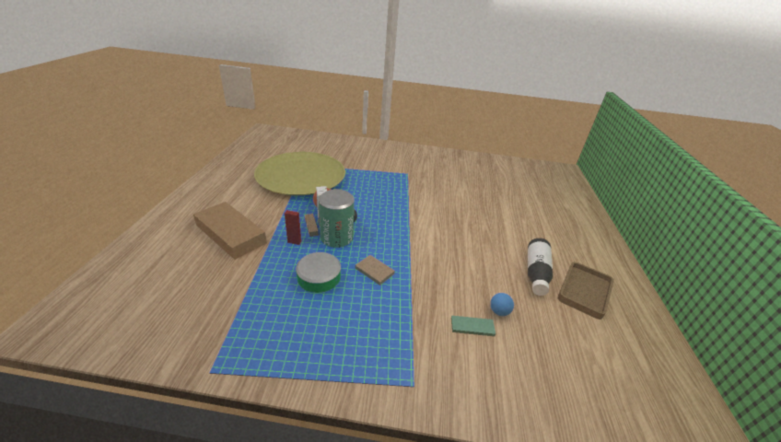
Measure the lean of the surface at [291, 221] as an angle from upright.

Approximately 0 deg

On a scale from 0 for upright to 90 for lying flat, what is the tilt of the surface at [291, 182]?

Approximately 90 deg

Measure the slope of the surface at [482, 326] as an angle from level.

Approximately 0 deg

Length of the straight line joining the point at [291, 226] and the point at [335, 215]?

Approximately 4.0 inches

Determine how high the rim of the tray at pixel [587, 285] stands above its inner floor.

Approximately 0.5 inches

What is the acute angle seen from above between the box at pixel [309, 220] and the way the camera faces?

Approximately 23 deg

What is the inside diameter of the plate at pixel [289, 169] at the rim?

Approximately 9.4 inches

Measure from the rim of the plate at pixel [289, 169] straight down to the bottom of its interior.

Approximately 0.6 inches

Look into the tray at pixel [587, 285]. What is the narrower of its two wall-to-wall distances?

Approximately 3.0 inches

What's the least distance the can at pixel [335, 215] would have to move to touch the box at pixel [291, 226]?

Approximately 1.6 inches

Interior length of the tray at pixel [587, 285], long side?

Approximately 4.7 inches

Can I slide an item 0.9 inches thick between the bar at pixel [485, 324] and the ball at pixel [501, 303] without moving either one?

No

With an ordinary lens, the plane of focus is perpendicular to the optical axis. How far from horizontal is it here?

Approximately 54 deg

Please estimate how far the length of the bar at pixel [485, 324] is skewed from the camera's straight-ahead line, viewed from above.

Approximately 90 deg

